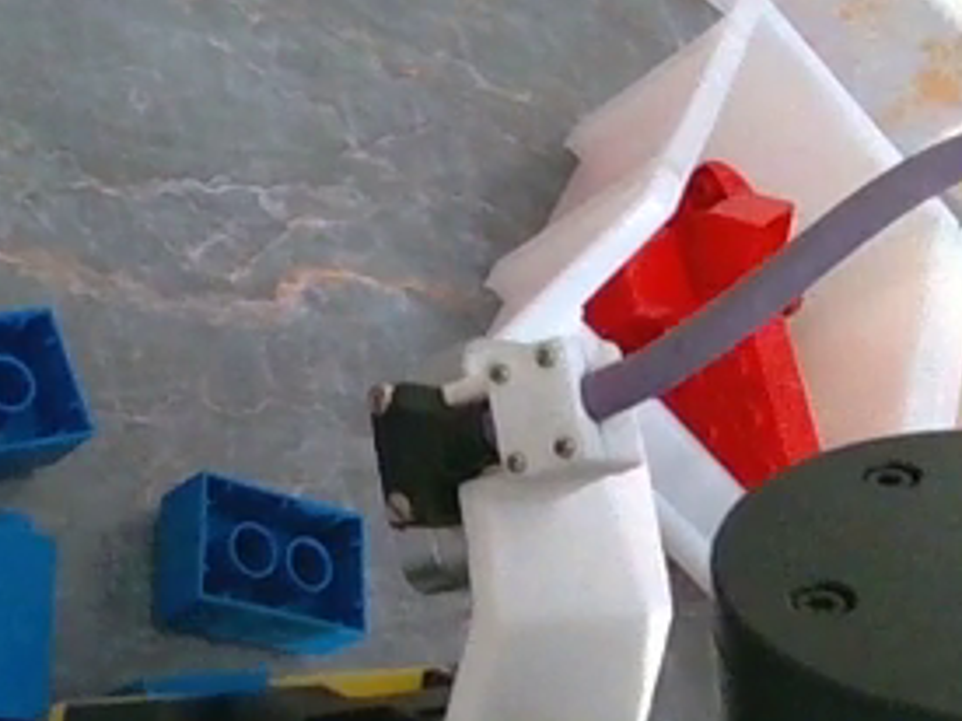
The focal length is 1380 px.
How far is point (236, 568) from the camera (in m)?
0.318
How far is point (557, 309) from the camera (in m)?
0.386
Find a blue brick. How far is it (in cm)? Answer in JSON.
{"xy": [257, 565], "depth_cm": 32.5}
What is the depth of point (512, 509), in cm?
21.6
